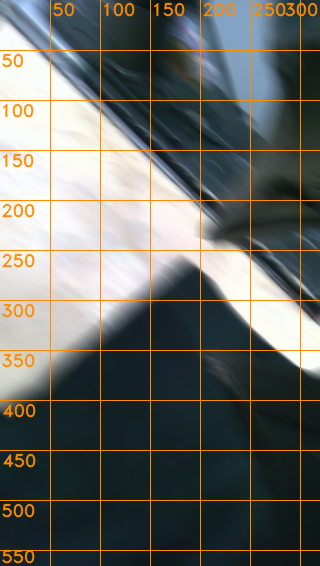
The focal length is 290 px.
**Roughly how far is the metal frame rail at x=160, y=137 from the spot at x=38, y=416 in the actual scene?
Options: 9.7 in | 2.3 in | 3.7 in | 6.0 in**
9.7 in

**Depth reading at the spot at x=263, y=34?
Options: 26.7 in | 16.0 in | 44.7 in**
16.0 in

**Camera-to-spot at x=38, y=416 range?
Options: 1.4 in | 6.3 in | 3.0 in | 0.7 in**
6.3 in

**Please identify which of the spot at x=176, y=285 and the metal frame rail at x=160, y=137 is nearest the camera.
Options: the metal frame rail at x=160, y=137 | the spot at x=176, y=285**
the spot at x=176, y=285

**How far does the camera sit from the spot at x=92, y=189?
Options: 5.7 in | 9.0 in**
9.0 in

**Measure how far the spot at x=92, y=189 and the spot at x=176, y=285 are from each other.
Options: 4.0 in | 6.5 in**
4.0 in

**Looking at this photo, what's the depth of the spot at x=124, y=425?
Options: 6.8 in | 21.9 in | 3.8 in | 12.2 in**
6.8 in

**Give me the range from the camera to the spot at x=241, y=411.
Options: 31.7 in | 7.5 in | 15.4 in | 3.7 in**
3.7 in

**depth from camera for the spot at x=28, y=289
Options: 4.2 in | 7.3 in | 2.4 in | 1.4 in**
7.3 in

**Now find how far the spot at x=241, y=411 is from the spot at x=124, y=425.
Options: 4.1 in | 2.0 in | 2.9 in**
4.1 in

